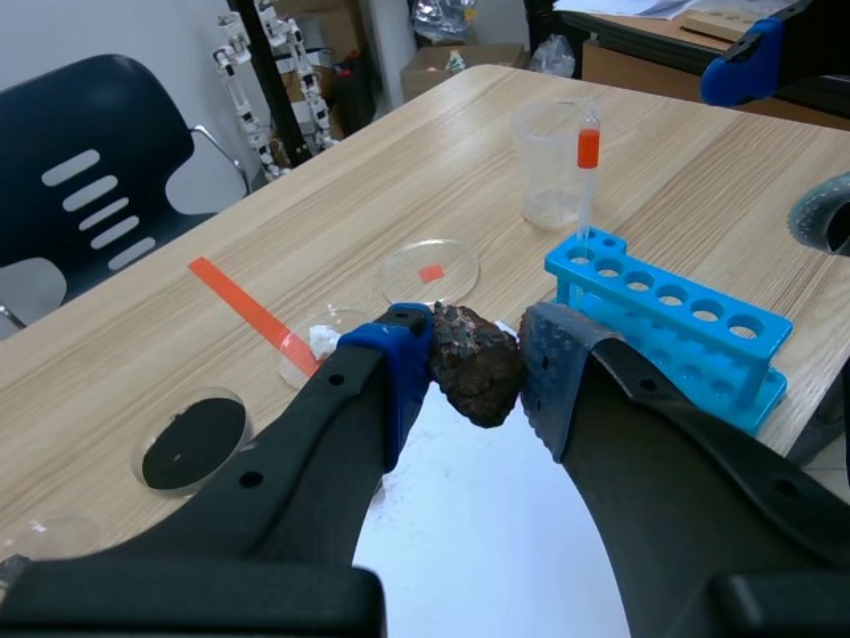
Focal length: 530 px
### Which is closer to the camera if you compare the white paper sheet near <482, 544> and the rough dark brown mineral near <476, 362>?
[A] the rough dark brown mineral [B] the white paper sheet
[A] the rough dark brown mineral

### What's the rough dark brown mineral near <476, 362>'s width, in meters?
0.026 meters

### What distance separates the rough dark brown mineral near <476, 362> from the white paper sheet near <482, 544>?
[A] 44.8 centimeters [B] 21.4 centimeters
[B] 21.4 centimeters

